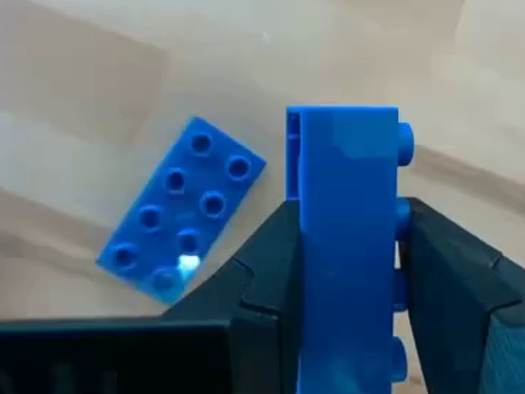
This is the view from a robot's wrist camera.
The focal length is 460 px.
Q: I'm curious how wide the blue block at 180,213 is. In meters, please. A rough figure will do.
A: Close to 0.03 m.
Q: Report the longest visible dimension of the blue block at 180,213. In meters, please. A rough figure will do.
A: About 0.06 m, I think.
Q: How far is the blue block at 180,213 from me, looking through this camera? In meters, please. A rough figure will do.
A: I'd estimate 0.17 m.
